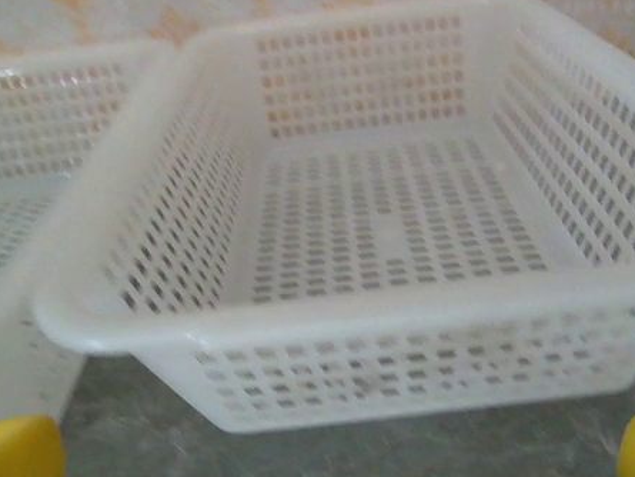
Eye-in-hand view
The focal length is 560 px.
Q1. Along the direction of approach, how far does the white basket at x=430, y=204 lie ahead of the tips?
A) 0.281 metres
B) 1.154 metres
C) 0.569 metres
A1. A

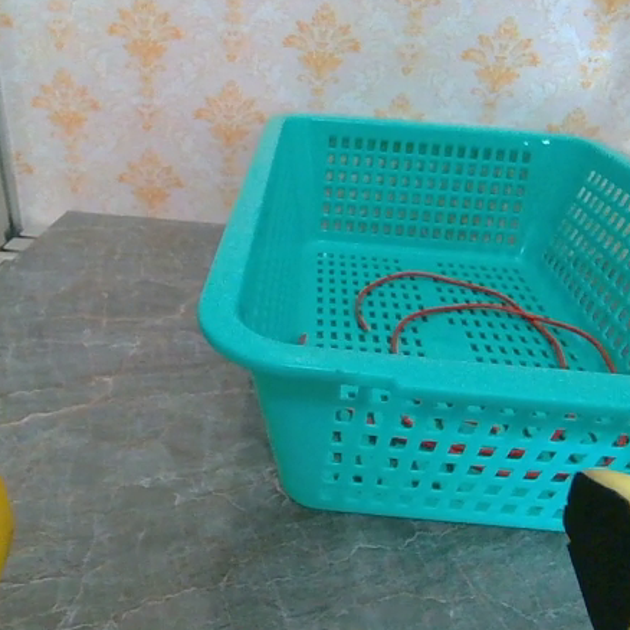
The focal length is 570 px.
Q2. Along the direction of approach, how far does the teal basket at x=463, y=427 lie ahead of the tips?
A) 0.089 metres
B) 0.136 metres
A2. A

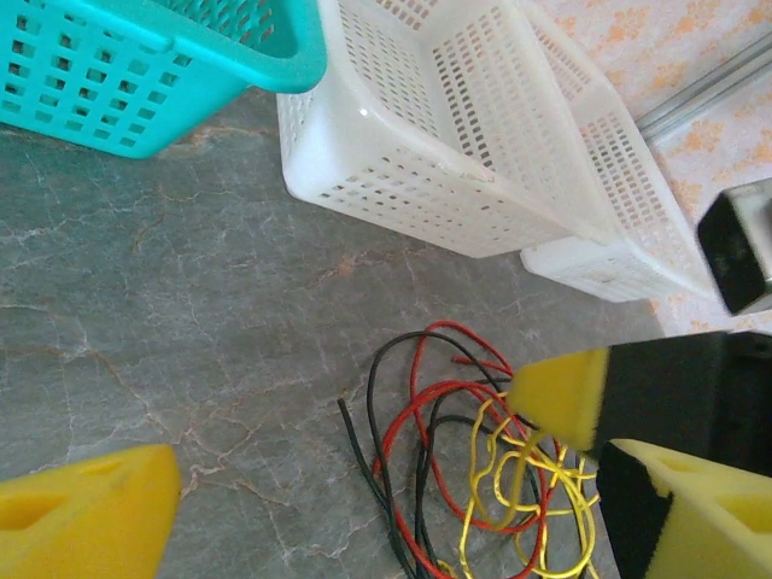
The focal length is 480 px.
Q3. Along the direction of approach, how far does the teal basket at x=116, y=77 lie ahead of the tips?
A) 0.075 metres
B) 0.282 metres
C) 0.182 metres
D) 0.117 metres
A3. D

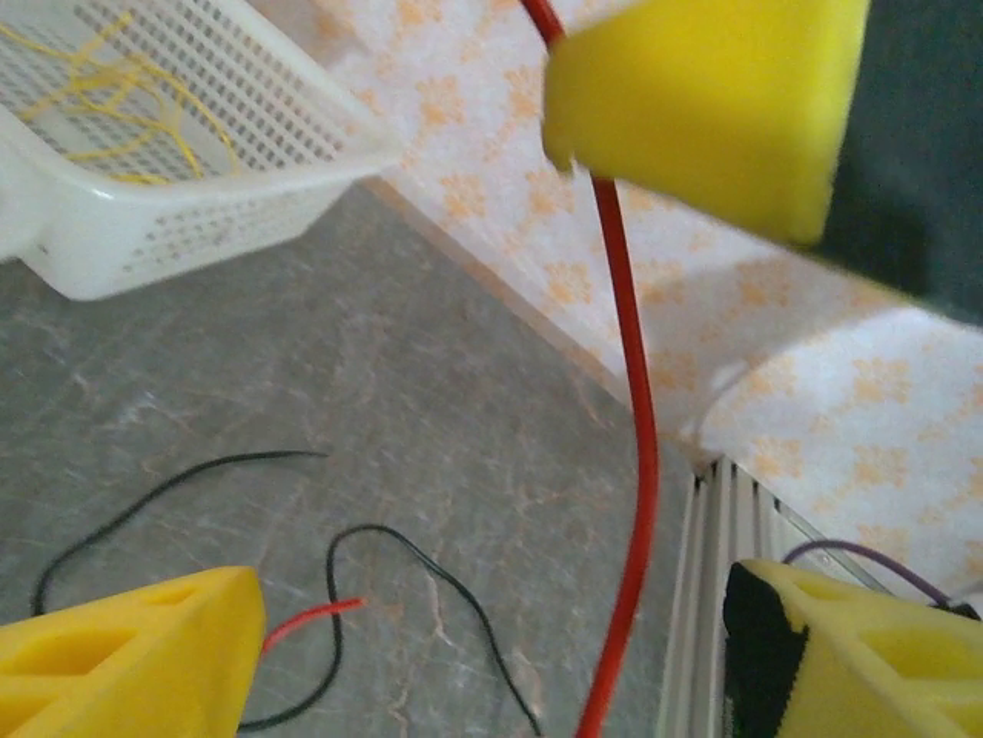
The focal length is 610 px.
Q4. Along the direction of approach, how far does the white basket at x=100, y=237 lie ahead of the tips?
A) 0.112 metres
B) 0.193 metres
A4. B

